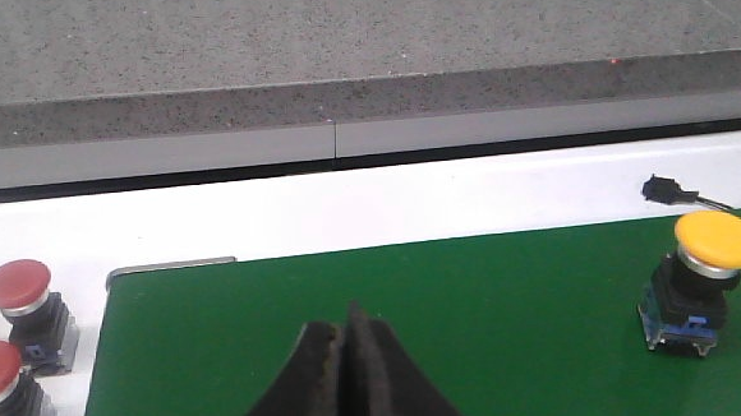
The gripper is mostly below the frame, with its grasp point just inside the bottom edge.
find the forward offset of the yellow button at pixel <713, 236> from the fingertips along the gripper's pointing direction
About 7.7 inches.
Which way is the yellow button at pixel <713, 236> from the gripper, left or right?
It's right for the yellow button at pixel <713, 236>.
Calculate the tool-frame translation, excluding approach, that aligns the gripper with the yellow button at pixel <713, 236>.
It's 7.4 inches to the right and 1.9 inches down.
